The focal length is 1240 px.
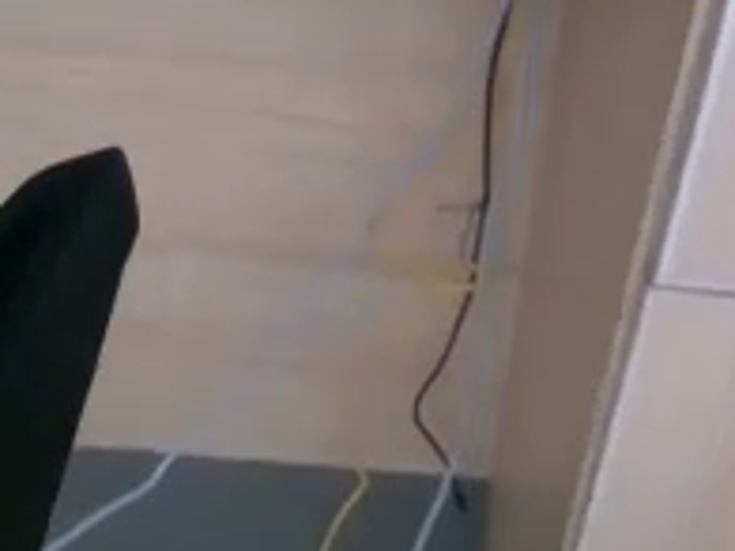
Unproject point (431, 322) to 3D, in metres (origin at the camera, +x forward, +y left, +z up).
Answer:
(1.164, -0.064, -0.045)

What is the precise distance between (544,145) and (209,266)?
38.4 centimetres

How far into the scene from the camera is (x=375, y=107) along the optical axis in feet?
3.241

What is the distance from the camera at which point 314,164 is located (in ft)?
3.406

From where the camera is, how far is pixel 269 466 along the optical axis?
4.317 feet

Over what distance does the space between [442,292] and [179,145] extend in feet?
0.885

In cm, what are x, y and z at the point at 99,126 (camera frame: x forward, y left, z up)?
(103.5, 21.1, 12.0)

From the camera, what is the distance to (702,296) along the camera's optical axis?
0.426 metres

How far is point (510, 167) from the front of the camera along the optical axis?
990mm

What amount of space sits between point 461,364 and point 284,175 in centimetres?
26.4

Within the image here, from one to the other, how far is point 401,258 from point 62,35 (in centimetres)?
33.7

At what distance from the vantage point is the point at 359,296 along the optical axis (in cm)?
114.8

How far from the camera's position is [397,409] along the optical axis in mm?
1261

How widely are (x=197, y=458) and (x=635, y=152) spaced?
95.7cm

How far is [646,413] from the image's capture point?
475 mm

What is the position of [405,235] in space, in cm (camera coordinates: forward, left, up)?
(108.5, -3.7, 3.3)

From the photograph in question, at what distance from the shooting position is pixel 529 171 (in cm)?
97.3
